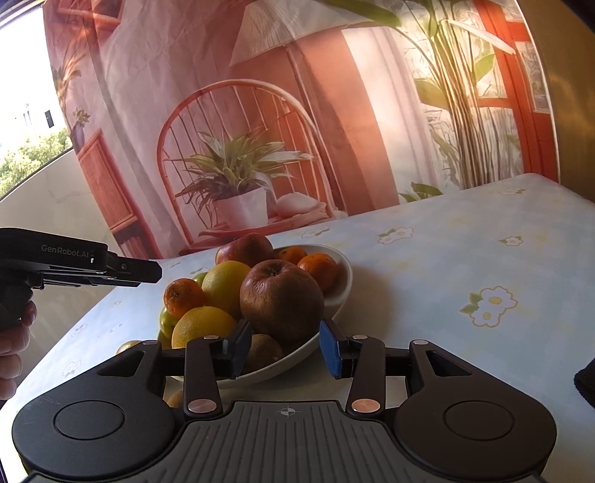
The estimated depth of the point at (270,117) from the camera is 495 mm.
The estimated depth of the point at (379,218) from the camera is 378 mm.
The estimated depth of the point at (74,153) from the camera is 826 mm.
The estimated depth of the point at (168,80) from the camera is 494 mm.
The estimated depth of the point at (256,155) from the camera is 545 mm.
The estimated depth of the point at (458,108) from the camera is 379 mm.
